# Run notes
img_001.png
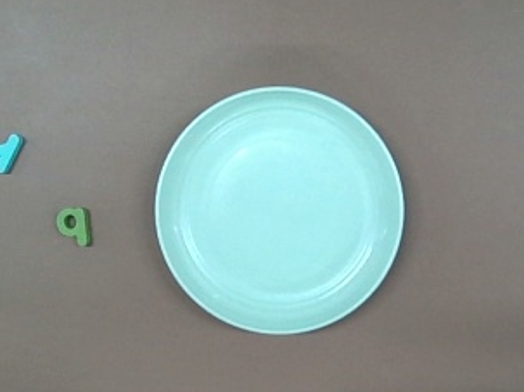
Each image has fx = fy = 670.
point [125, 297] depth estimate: 576 mm
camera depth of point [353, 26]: 553 mm
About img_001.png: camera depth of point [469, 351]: 558 mm
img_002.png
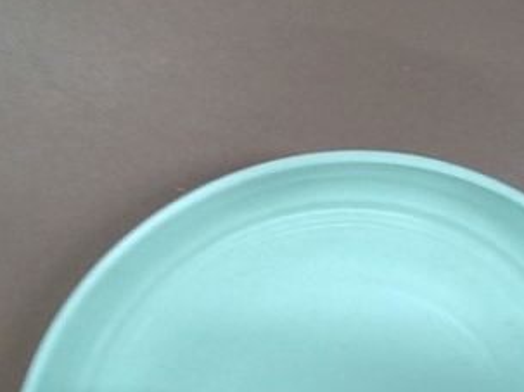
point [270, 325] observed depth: 208 mm
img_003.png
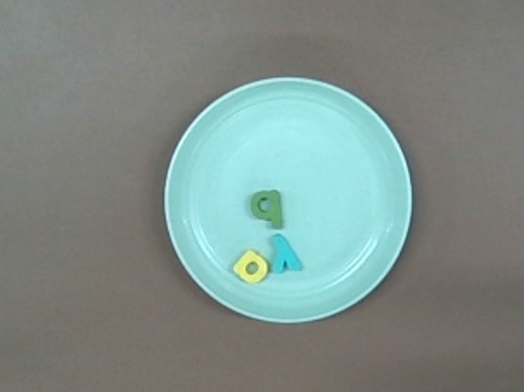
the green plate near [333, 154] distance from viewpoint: 557 mm
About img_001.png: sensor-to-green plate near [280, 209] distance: 559 mm
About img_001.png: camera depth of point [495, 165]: 551 mm
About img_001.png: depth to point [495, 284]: 555 mm
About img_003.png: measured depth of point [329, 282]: 564 mm
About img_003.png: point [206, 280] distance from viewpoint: 560 mm
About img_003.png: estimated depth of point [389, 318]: 574 mm
